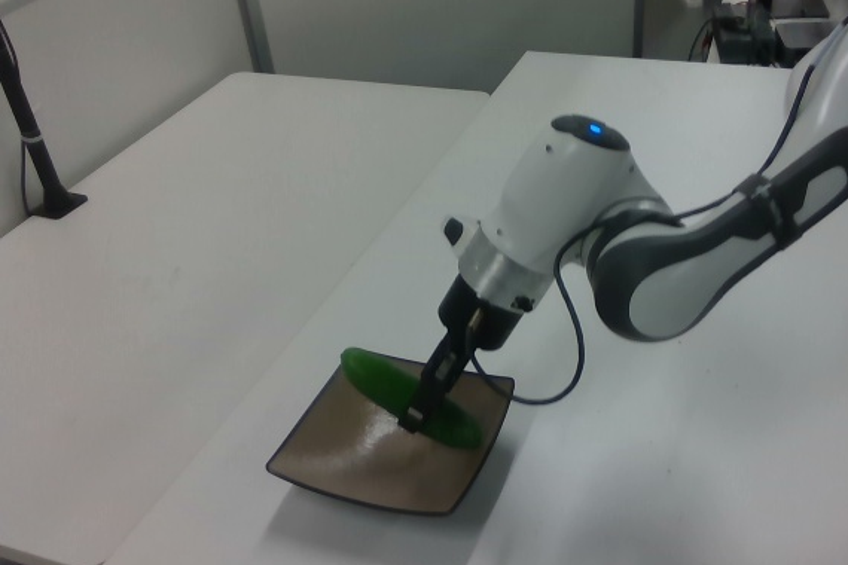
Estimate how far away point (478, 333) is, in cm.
85.2
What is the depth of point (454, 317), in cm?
85.6
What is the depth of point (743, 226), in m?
0.736
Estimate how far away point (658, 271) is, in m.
0.736
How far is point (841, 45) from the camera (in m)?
0.764
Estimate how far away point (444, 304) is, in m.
0.870
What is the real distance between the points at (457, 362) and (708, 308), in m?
0.241
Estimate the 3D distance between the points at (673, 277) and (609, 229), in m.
0.083
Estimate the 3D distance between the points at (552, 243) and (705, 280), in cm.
13.9
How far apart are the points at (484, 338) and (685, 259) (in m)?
0.212
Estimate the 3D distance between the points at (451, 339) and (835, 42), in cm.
42.7
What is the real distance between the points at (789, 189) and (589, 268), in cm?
18.1
